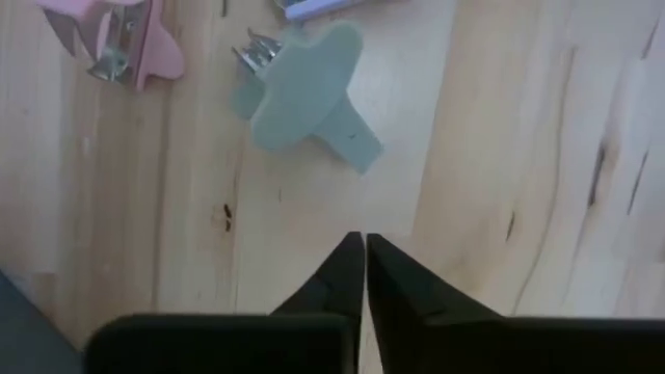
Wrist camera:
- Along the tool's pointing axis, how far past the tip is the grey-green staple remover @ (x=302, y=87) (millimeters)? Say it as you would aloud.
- Twenty-nine millimetres.
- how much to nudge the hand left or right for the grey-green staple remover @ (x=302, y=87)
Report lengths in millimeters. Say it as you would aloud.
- Left twenty-two millimetres.
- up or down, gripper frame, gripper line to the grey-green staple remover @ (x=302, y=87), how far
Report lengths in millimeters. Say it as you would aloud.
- Up forty-eight millimetres.
